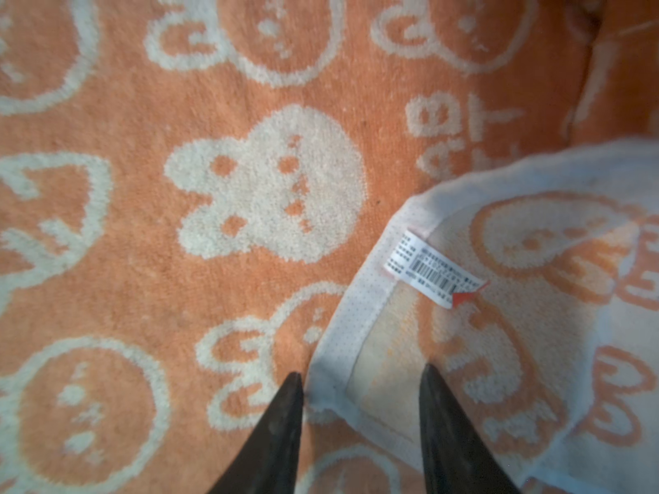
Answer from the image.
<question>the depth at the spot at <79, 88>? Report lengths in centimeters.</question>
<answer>9cm</answer>
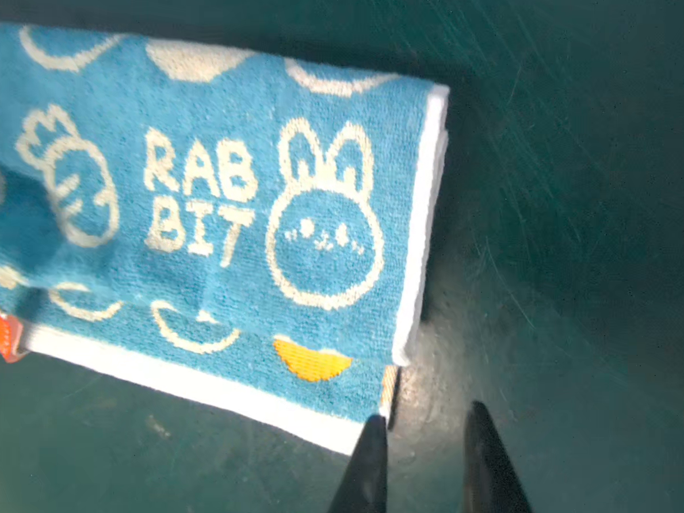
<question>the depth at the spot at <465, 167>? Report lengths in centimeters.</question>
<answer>14cm</answer>
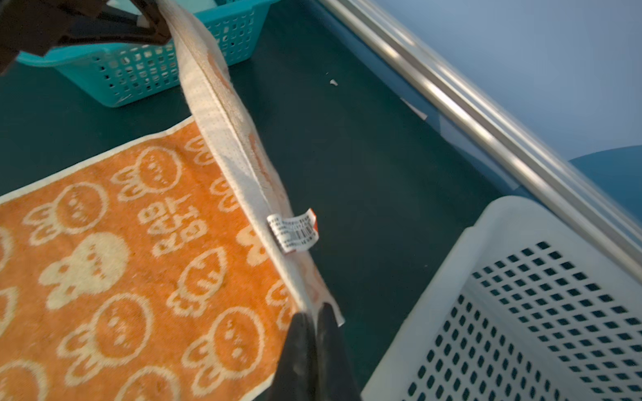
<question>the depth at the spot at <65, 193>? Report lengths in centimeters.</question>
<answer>25cm</answer>
